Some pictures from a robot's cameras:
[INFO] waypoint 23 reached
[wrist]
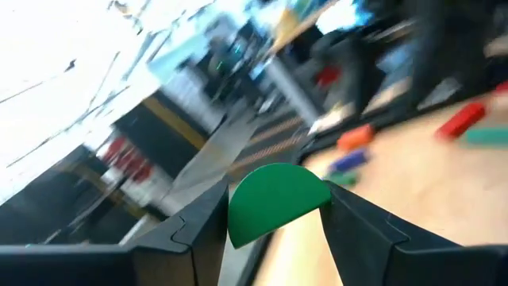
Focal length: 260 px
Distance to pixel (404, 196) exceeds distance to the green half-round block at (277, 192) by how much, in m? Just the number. 0.27
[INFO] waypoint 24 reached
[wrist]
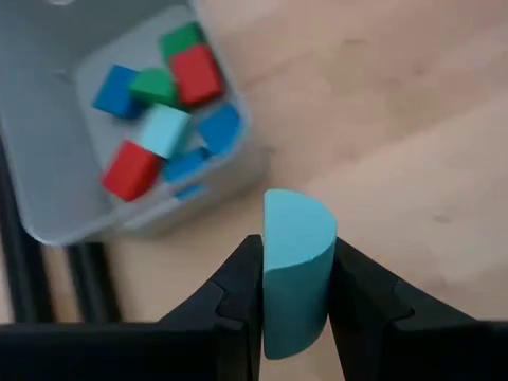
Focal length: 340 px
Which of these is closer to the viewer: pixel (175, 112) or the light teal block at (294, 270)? light teal block at (294, 270)
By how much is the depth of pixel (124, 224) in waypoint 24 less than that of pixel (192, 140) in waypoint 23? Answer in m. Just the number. 5.13
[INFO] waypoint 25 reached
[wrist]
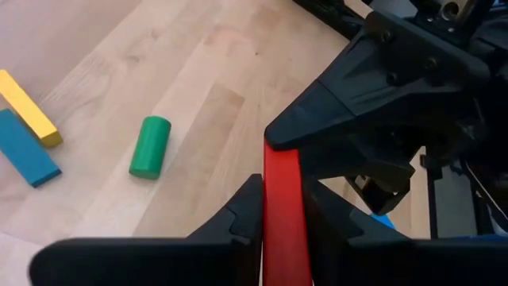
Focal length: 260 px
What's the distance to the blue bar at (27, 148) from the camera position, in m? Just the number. 0.22
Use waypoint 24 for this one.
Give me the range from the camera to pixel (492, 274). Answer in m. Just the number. 0.19
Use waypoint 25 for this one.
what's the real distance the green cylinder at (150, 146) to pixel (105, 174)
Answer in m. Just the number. 0.05
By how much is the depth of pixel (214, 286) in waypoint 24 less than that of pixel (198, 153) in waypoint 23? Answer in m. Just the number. 5.47
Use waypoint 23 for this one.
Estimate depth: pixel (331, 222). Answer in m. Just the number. 0.09
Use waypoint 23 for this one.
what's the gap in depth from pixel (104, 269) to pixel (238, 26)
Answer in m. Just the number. 4.48
